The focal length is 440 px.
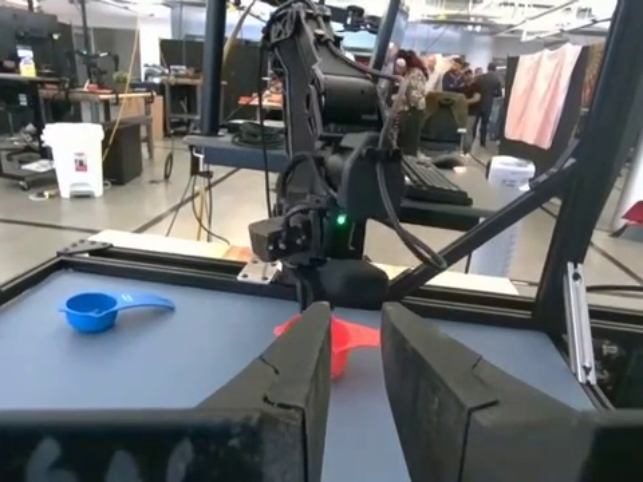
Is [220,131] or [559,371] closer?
[559,371]

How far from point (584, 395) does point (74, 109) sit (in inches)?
191.55

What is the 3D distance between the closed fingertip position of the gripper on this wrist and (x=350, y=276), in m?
0.345

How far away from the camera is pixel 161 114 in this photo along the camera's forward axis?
5.266 metres

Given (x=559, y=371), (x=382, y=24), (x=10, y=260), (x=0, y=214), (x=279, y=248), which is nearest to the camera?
(x=279, y=248)

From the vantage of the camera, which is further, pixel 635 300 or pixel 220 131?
pixel 220 131

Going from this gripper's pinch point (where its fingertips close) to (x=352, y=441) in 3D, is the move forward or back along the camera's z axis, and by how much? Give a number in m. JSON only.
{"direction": "forward", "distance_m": 0.280}

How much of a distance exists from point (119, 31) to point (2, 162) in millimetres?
1848

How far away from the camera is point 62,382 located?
42.6cm

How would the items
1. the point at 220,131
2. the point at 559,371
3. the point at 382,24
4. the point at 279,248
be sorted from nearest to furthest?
the point at 279,248 < the point at 559,371 < the point at 382,24 < the point at 220,131

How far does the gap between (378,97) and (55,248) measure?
9.561ft

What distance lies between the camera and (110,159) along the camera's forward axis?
411.1cm

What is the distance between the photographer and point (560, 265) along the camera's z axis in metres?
0.575

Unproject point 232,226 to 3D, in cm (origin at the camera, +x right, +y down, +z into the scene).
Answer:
(-65.0, -10.2, 316.4)

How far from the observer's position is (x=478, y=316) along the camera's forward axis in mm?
612

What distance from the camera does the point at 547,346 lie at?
573mm

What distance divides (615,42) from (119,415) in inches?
24.09

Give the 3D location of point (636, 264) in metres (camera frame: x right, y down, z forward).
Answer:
(2.333, 0.173, 3.195)

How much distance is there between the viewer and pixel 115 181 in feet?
13.788

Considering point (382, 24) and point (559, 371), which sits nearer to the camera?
point (559, 371)

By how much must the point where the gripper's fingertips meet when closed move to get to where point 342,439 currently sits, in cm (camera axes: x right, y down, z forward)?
(1.0, 16.0, 28.1)

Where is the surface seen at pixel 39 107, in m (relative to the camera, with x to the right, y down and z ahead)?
(-2.634, -1.245, 3.999)

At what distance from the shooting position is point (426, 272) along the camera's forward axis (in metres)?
0.618

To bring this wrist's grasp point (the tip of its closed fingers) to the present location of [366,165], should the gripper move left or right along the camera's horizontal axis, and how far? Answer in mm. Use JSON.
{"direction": "right", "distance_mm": 31}

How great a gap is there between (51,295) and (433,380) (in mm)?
641

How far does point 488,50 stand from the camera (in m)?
4.412

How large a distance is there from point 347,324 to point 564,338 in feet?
1.015
